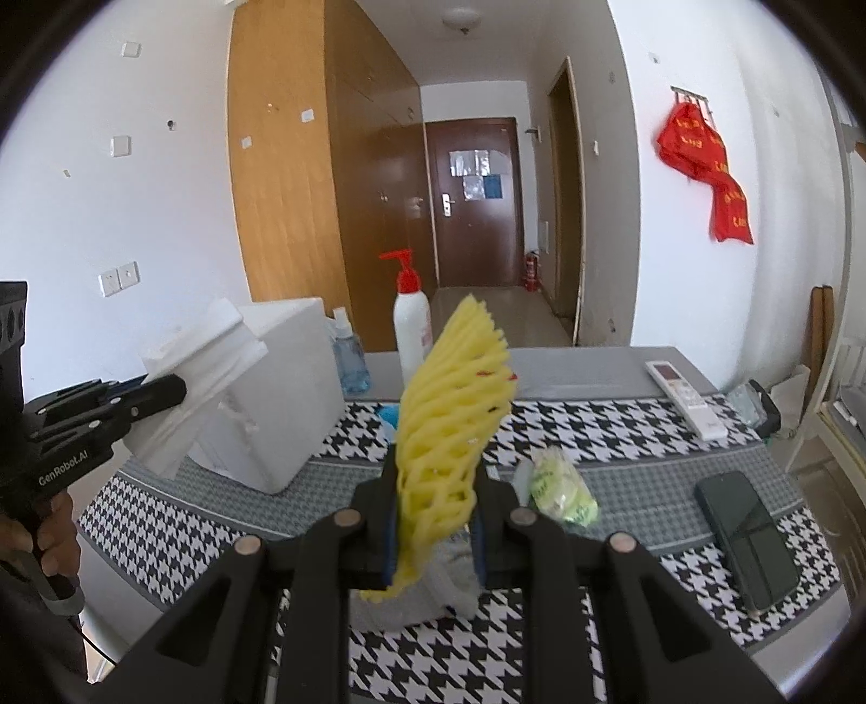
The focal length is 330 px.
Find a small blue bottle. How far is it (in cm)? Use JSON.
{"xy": [347, 345], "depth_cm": 45.5}
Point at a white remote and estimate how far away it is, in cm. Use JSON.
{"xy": [702, 419], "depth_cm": 30.9}
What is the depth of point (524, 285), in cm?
368.4
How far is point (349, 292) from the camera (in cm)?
148.9
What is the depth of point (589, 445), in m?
0.34
